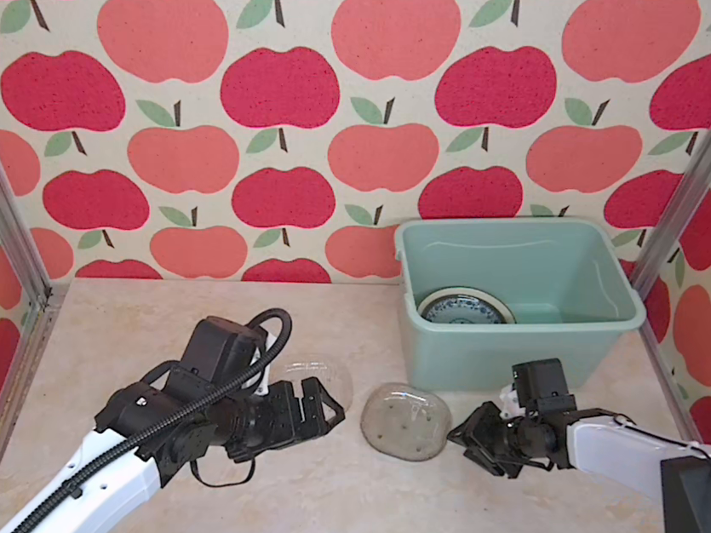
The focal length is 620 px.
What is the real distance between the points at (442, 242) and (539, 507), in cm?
46.9
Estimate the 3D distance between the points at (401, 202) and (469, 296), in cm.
21.2
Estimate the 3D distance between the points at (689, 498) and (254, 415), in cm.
39.1
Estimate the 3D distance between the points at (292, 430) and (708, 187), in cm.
87.5
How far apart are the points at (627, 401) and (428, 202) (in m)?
0.49
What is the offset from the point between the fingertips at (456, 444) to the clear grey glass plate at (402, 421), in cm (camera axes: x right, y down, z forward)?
-7.5, -2.9, 6.9
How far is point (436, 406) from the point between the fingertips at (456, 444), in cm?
9.1
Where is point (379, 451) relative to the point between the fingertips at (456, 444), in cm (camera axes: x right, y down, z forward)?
-12.0, 1.2, 1.0
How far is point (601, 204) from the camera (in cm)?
113.4
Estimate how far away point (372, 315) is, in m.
1.21
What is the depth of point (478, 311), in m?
1.13
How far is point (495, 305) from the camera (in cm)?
112.2
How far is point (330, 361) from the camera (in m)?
1.12
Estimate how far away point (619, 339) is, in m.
0.97
